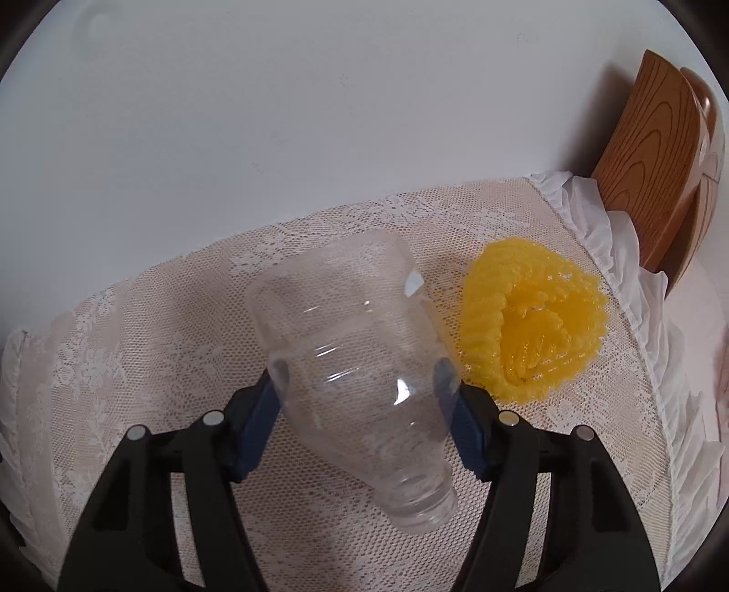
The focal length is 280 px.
What's the camera depth reading for the wall seen at <319, 91> (centimetres)? Just the number. -> 11.3
Depth of pixel <337, 170> from the viewer (centimetres)? Just the number. -> 16.2
Along the viewing direction, how far away is pixel <228, 336> (centimetres)? Just the number. -> 14.4
At what distance from the camera does pixel <217, 433> appear (centimetres)? Just the number. -> 6.8
Between pixel <386, 95> and pixel <459, 182>, which is nearer the lens? -> pixel <386, 95>
What's the depth of pixel <310, 161> in this frame (centimetres)? Just the number. -> 14.9
Tell me the distance from the viewpoint to pixel <540, 402>. (in centimetres) Just the number. -> 12.2
